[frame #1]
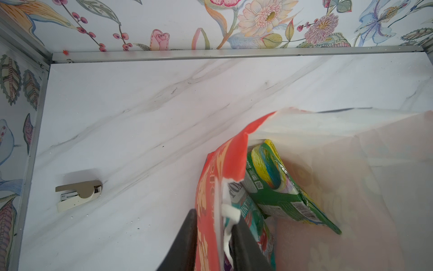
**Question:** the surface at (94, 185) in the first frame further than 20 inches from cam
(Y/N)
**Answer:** N

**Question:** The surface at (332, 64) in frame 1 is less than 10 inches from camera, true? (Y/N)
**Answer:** N

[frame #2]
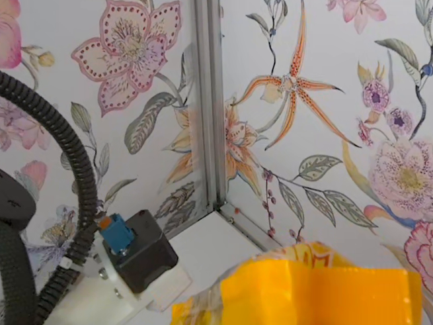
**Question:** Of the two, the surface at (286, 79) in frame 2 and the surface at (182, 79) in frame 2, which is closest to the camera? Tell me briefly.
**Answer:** Looks like the surface at (286, 79) in frame 2.

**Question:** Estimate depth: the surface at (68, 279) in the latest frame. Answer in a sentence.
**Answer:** It's 9.9 inches away.

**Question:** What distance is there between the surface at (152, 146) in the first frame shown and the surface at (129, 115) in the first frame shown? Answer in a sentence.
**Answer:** I get 3.3 inches.

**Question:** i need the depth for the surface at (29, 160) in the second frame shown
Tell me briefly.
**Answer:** Depth: 24.2 inches.

